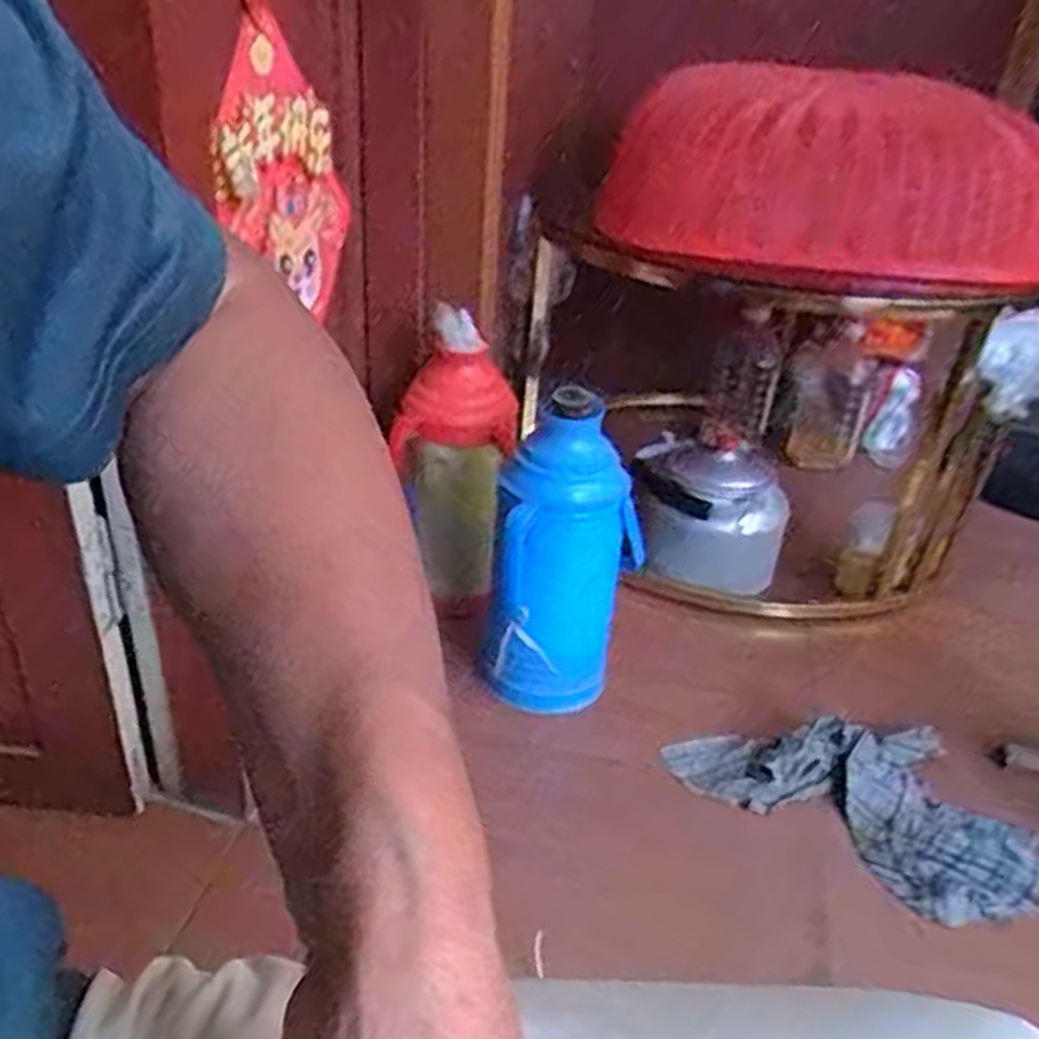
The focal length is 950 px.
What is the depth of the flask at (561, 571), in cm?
111.6
